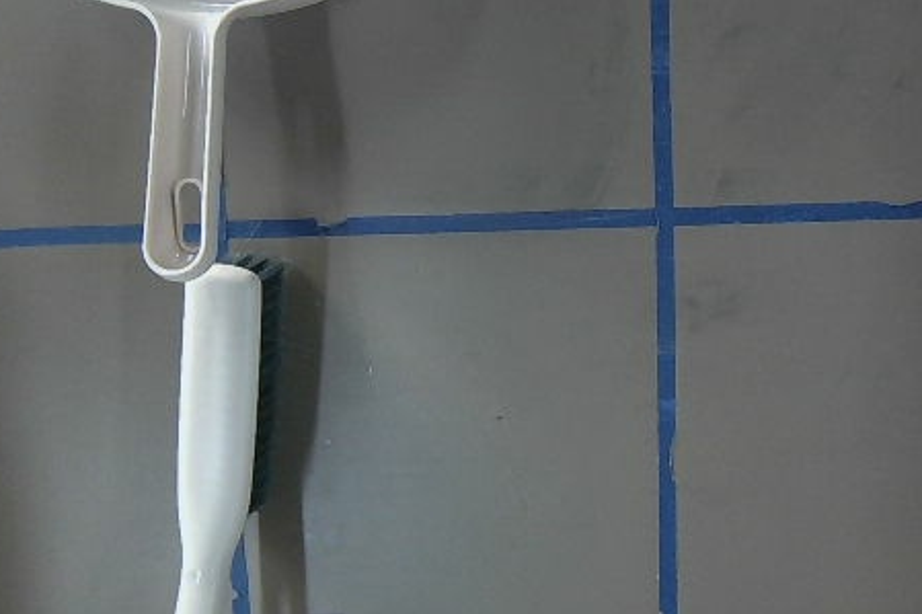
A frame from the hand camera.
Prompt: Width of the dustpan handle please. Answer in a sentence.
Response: That'd be about 33 mm.

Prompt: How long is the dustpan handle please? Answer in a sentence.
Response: That's around 129 mm.

